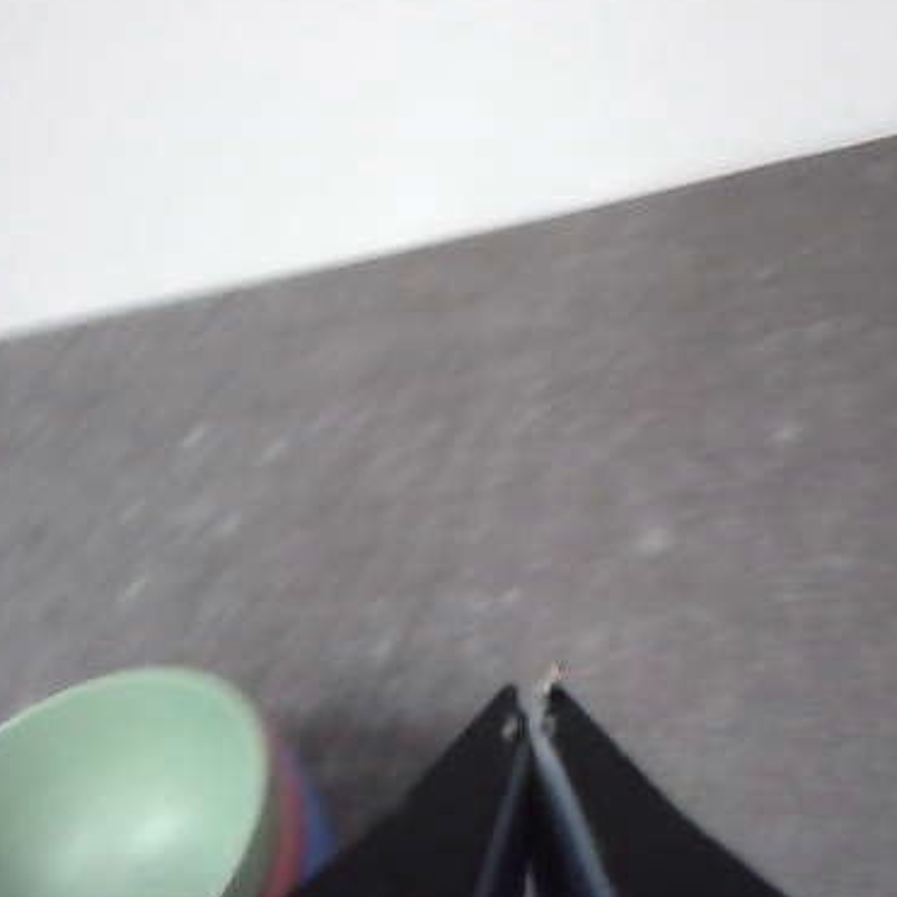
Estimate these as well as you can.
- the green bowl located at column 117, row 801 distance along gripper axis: 26 cm
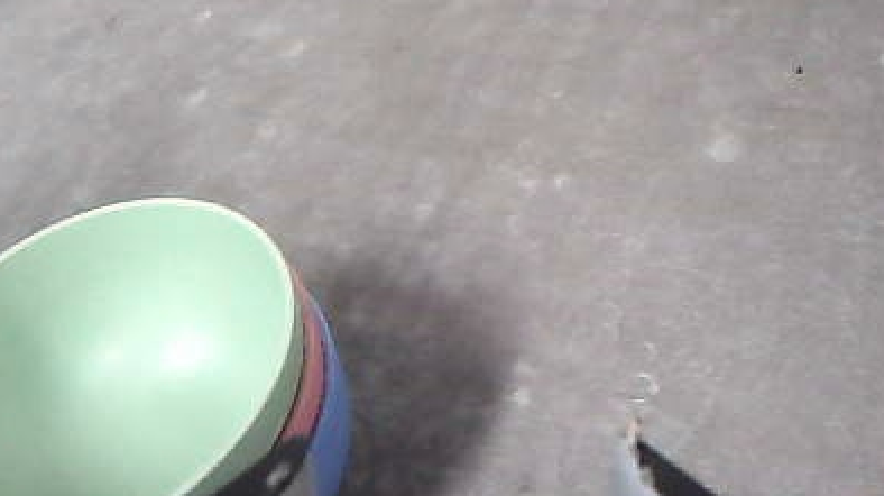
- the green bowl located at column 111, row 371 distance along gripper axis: 27 cm
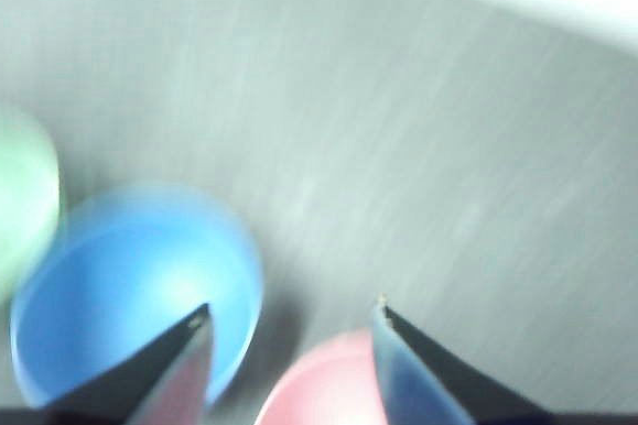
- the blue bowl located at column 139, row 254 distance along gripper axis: 21 cm
